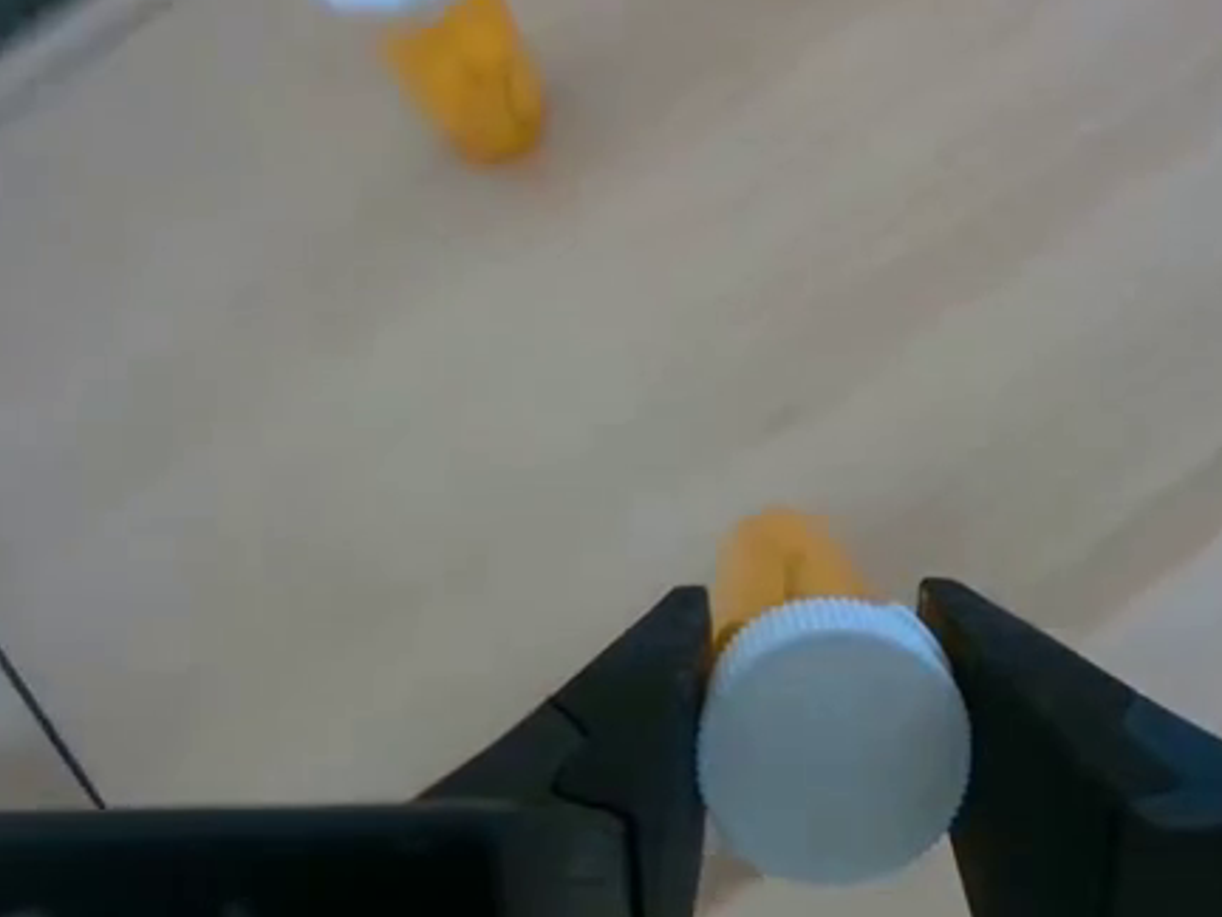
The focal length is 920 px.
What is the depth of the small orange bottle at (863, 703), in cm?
8.2
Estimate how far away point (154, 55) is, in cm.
18.0
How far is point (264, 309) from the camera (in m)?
0.177
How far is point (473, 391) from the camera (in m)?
0.176
